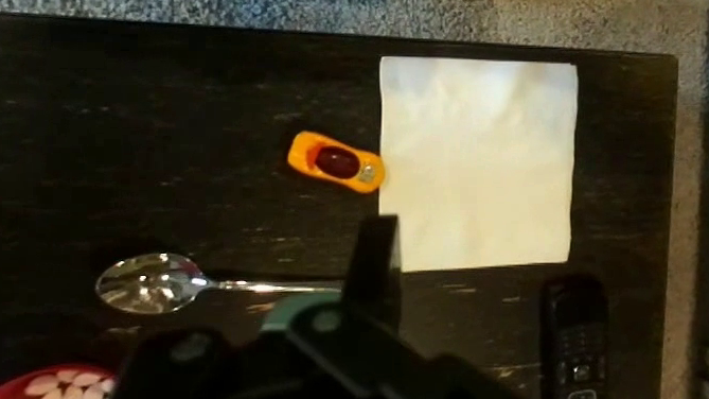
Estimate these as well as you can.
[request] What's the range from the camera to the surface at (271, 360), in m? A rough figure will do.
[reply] 0.12 metres
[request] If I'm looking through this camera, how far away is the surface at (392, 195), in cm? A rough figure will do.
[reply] 60 centimetres
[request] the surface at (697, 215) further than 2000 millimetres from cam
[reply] No
